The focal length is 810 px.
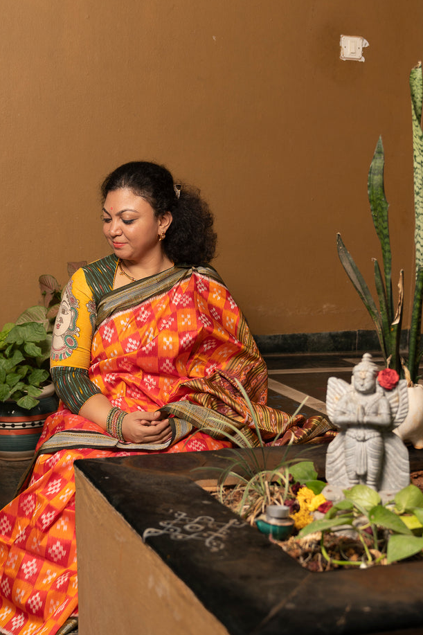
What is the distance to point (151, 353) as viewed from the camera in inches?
98.1

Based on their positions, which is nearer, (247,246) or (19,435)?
(19,435)

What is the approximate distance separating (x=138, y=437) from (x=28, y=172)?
7.25 feet

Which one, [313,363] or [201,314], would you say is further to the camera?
[313,363]

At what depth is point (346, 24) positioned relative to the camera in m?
4.86

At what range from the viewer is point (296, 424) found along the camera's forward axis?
2.62m

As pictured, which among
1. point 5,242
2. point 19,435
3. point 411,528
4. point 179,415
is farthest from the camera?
point 5,242

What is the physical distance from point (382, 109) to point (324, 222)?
0.80 meters

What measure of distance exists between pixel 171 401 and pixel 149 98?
240 cm

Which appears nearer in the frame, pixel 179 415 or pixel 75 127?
pixel 179 415

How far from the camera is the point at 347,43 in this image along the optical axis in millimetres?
4874

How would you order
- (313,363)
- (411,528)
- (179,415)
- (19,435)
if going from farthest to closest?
(313,363), (19,435), (179,415), (411,528)

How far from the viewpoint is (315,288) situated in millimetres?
5046

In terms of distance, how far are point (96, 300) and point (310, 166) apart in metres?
2.69

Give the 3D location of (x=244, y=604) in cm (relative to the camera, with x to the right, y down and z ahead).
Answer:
(4, 35, 99)

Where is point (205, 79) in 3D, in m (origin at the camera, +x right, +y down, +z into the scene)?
(-0.03, -1.33, 4.52)

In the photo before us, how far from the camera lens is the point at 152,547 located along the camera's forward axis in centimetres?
119

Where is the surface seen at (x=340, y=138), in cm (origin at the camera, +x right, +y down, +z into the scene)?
(79, -110, 497)

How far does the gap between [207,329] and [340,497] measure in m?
1.25

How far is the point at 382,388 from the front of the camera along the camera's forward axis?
1358 millimetres

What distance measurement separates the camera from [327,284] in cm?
507

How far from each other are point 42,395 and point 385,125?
2.92 m

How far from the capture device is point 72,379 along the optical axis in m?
2.45
